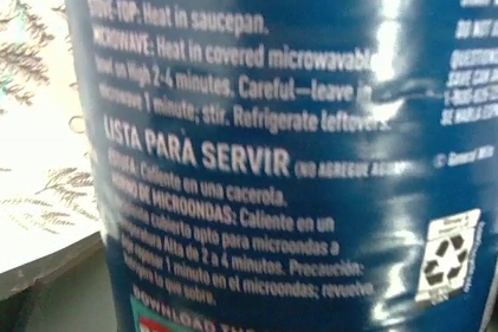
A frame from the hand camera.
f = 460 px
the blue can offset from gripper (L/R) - Right by 0.006 metres.
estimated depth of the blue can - 0.051 metres.
